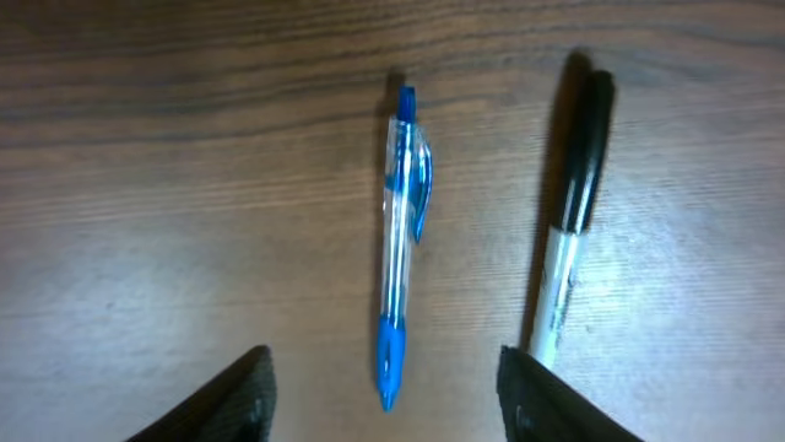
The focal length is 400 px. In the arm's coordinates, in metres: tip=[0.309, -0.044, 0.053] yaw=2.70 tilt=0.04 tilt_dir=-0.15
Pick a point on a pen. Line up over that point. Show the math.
Pen: at (407, 163)
Going straight down, the gripper lands at: (396, 245)
Gap right in the picture ≈ 0.004 m
Gap up in the picture ≈ 0.032 m
Picture right, in the arm's axes = (cos(yaw), sin(yaw)) = (cos(2.70), sin(2.70)) = (-0.904, 0.427)
Picture up, in the arm's axes = (-sin(yaw), cos(yaw)) = (-0.427, -0.904)
Move = gap right × picture right + gap up × picture up = 0.004 × (-0.904, 0.427) + 0.032 × (-0.427, -0.904) = (-0.017, -0.027) m
Goal = tip + move = (0.309, -0.044) + (-0.017, -0.027) = (0.292, -0.071) m
Distance to move = √((-0.017)² + (-0.027)²) = 0.032 m
Lined up before moving (within 0.02 m)? 0.032 ≥ 0.02, so no
